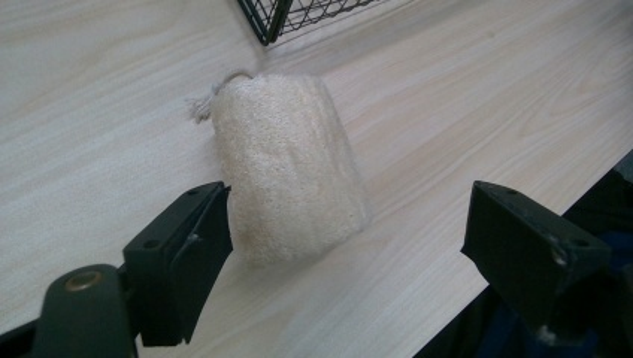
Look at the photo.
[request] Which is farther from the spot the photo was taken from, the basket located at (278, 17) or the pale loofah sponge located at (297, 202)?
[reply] The basket.
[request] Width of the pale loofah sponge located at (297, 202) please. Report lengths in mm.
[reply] 57mm.
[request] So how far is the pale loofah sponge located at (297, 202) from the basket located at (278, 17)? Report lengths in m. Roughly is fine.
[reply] 0.09m.
